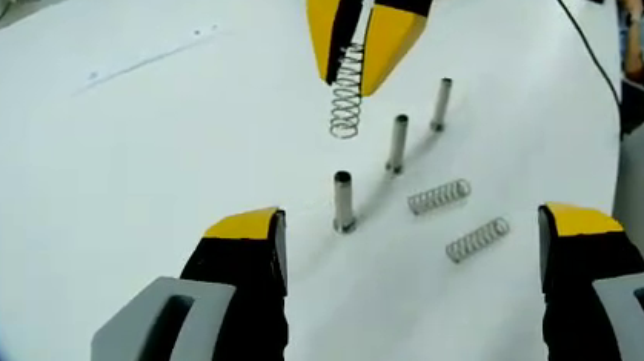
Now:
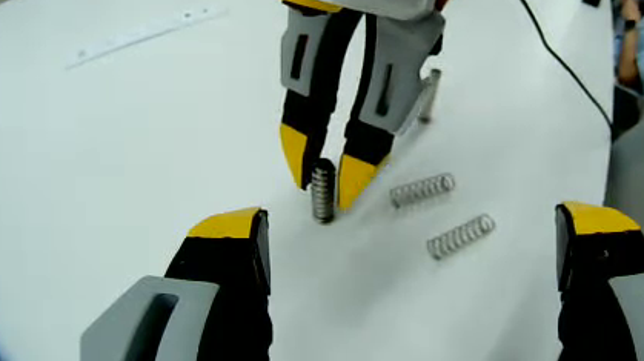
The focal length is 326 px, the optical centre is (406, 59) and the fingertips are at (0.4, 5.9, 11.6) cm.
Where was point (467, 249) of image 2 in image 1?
[484, 251]
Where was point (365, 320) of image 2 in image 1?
[386, 324]
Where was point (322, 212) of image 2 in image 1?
[341, 222]
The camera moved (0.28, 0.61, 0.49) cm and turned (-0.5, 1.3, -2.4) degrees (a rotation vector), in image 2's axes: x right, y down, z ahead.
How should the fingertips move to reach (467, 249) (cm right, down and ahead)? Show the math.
Match in image 1: (484, 251)
Lens distortion: too large to triangulate
Estimated depth ≈ 21.0 cm
Right of the camera ≈ 4.5 cm
Down from the camera ≈ 14.1 cm
Offset = (right, down, depth) - fingertips = (4.5, 14.1, 21.0) - (0.4, 5.9, 11.6) = (4.1, 8.2, 9.4) cm
Would the fingertips close on that exact spot? no
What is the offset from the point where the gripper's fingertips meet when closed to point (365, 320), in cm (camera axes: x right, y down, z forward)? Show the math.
Match in image 1: (386, 324)
Lens distortion: too large to triangulate
Estimated depth ≈ 15.1 cm
Right of the camera ≈ -2.6 cm
Down from the camera ≈ 16.0 cm
Offset = (right, down, depth) - fingertips = (-2.6, 16.0, 15.1) - (0.4, 5.9, 11.6) = (-3.0, 10.1, 3.5) cm
Would the fingertips close on that exact spot? no
